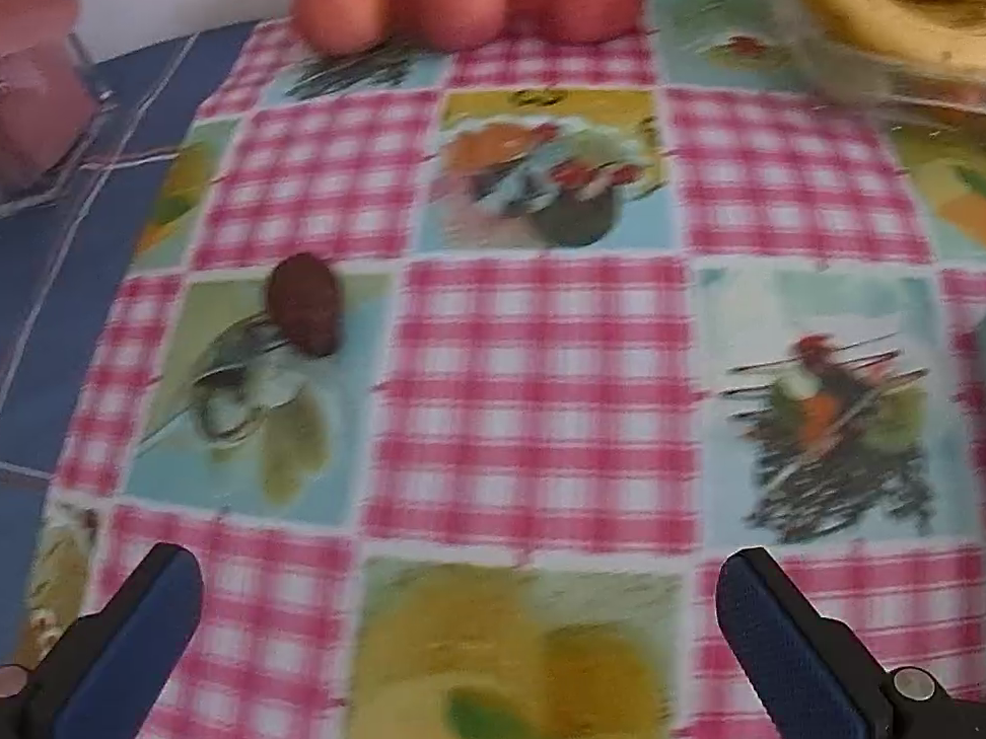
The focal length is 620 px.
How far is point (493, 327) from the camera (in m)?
0.247
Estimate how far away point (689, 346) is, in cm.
22.6
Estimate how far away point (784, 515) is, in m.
0.190
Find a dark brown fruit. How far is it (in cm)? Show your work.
Position in the image: (302, 301)
Endpoints: (304, 251), (304, 354)
Apparent span = 354 - 251 = 103 px
Real span: about 4.2 cm
Distance from the camera = focal length * real span / apparent span = 620 * 4.2 / 103 = 25.3 cm
